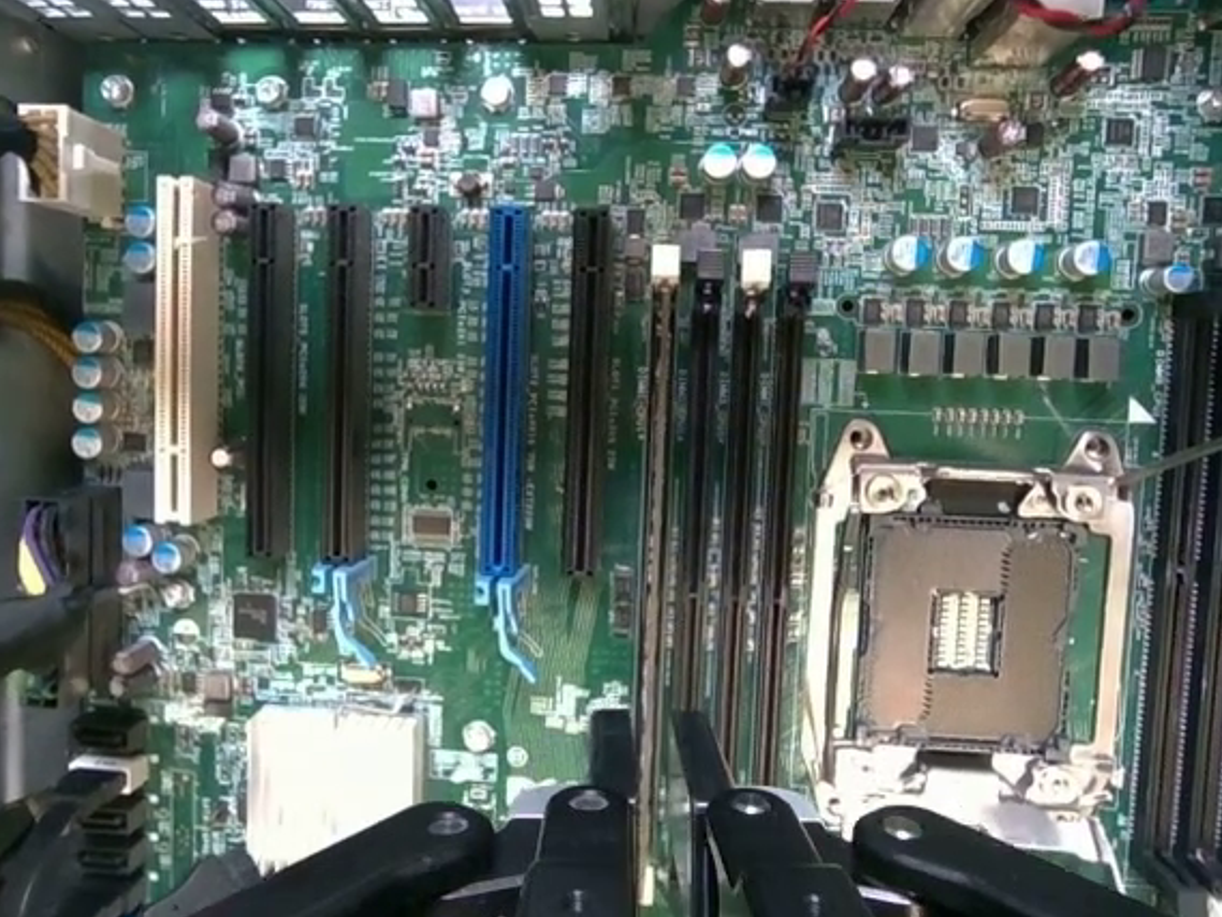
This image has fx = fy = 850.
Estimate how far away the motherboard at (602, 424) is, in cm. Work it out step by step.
True size ≈ 27.3 cm
Edges: (75, 437), (1166, 412)
Apparent size = √((1166 - 75)² + (437 - 412)²) = 1091 px
Depth = focal length × true size / apparent size = 850 × 27.3 / 1091 = 21.3 cm
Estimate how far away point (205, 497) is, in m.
0.215
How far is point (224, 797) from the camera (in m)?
0.229
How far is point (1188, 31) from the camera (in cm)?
19.8
